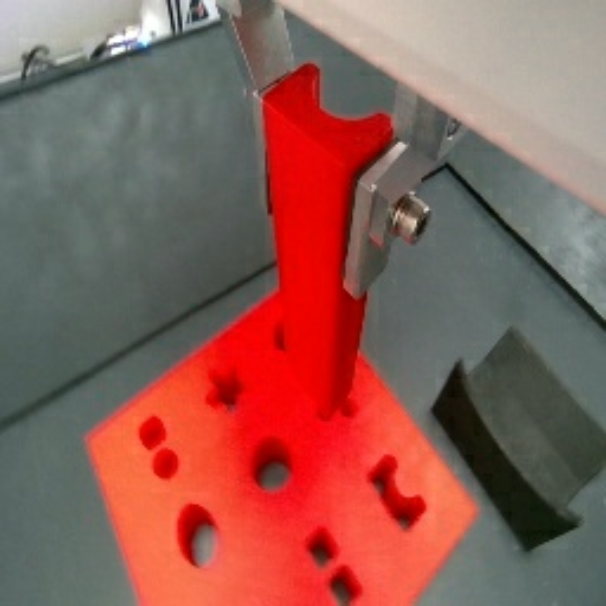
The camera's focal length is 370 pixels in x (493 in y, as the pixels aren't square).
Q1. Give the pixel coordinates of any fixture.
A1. (524, 422)

